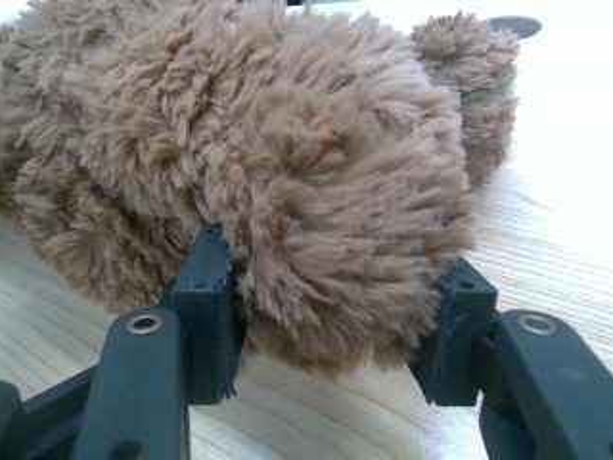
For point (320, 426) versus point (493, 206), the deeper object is point (493, 206).
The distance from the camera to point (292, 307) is 7.7 centimetres.
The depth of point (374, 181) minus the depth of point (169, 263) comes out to -3.5 centimetres.
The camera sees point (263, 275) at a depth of 7.9 centimetres.
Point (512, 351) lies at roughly 6.4 centimetres from the camera.
